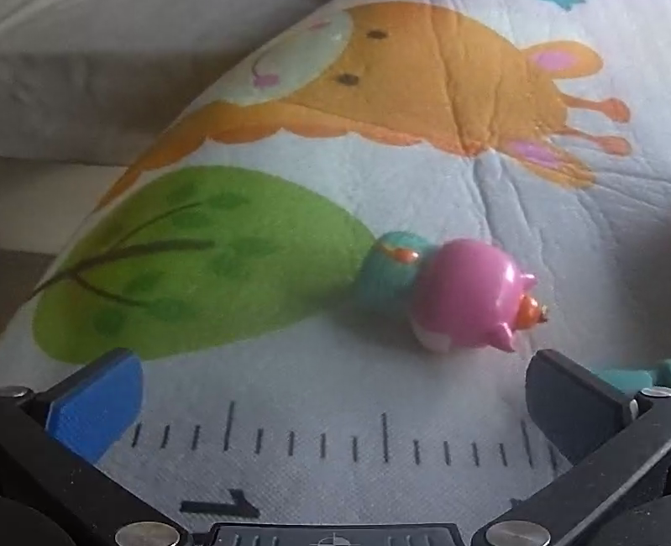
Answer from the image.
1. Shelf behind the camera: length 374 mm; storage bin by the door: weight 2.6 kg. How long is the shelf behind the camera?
The shelf behind the camera is 374 mm long.
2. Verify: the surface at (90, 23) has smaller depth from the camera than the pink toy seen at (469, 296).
no
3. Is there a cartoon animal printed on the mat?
Yes, a cartoon giraffe is printed on it.
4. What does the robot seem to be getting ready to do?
Picking up a small toy
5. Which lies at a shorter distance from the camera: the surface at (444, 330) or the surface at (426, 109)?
The surface at (444, 330), by the look of it.
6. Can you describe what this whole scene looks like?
A gripper with two open jaws is reaching over a pale mat printed with an orange giraffe, a green leafy shape and ruler-like markings. A shiny pink rounded toy with an orange tip lies on the mat next to a teal one. The lighting is fairly dim, and the mat is slightly wrinkled.
